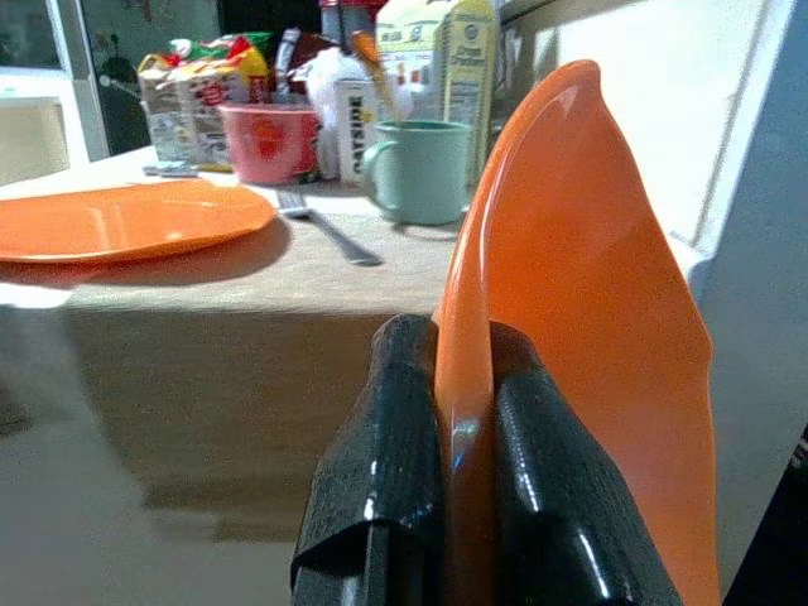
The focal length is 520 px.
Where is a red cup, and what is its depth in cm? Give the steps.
Location: (270, 138)
Edge pixels: (229, 143), (314, 143)
Size in pixels = 314 - 229 = 85 px
Actual size ≈ 9.7 cm
Depth = focal length × actual size / size in pixels = 520 × 9.7 / 85 = 59.3 cm
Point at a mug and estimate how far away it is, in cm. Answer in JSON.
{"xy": [413, 171], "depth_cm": 42.0}
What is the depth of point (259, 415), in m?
0.311
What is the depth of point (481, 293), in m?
0.077
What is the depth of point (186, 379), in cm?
29.7
